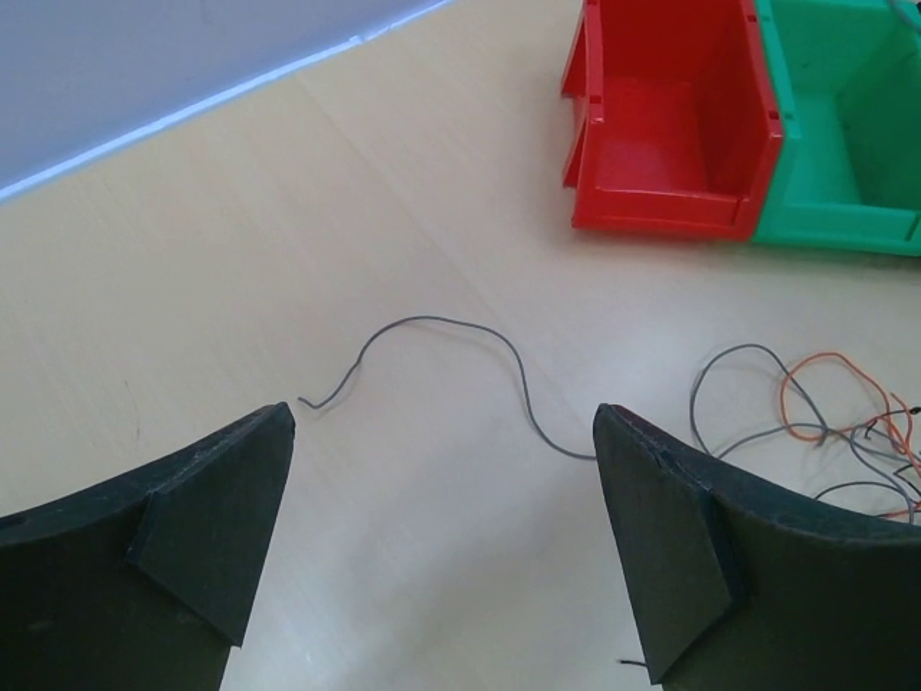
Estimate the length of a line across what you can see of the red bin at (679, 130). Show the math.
Real size ≈ 12.2 cm
Edges: (576, 120), (779, 120)
Size in pixels = 779 - 576 = 203 px
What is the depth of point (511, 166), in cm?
41.3
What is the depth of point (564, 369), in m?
0.353
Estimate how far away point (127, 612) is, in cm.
7.9
